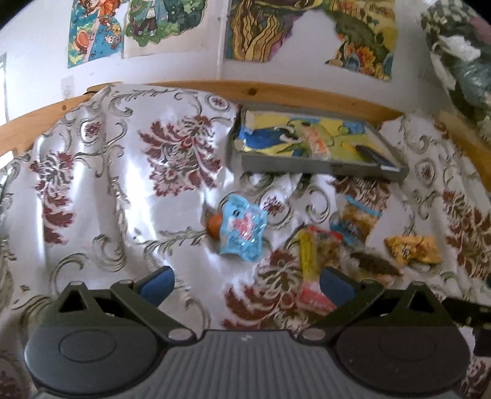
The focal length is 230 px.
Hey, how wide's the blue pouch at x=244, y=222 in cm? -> 6.0 cm
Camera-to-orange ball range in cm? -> 30.4 cm
